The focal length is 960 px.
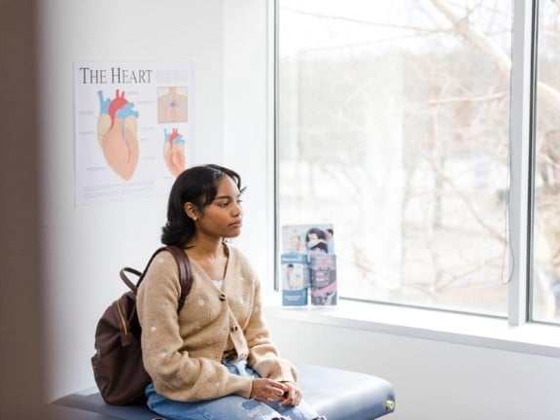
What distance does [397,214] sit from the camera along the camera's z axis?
3.36 meters

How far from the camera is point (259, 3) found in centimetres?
347

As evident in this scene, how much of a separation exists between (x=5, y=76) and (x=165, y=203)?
5.36 feet

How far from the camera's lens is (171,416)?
2.42 m

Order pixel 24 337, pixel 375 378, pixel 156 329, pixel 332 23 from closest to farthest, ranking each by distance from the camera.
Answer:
pixel 24 337 < pixel 156 329 < pixel 375 378 < pixel 332 23

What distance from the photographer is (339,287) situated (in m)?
3.54

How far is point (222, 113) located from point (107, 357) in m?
1.16

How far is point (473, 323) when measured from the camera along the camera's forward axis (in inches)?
124

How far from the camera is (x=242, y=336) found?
255 cm

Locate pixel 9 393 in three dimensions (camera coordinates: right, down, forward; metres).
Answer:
(-0.44, 0.30, 1.57)

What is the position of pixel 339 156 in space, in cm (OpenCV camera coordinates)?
(22, -20, 349)

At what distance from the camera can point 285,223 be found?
143 inches

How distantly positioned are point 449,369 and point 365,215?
66cm

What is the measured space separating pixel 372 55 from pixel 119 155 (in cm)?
101

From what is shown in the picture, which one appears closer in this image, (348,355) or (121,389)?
(121,389)

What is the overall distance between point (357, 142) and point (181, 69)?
709mm

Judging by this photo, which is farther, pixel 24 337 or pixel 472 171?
pixel 472 171

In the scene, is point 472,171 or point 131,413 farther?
point 472,171

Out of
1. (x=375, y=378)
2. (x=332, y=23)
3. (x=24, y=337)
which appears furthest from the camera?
(x=332, y=23)

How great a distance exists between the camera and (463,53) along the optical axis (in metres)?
3.18

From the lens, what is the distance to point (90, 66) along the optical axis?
9.08 feet

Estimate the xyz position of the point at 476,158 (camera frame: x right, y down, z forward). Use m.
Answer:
(0.65, -0.17, 3.18)

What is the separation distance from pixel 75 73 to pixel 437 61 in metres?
1.22
